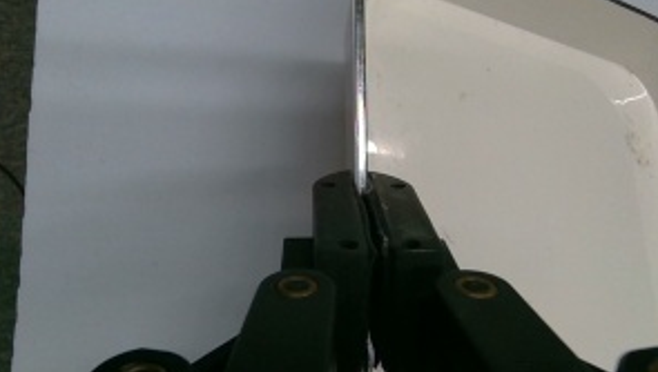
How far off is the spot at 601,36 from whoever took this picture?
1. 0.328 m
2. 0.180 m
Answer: 2. 0.180 m
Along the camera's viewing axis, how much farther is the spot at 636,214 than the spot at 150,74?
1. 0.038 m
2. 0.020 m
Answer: 1. 0.038 m
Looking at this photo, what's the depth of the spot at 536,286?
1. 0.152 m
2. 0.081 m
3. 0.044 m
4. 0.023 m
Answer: 1. 0.152 m
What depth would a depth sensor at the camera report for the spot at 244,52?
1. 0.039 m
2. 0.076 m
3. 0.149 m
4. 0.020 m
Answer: 3. 0.149 m
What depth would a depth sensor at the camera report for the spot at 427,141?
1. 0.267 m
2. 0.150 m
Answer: 2. 0.150 m
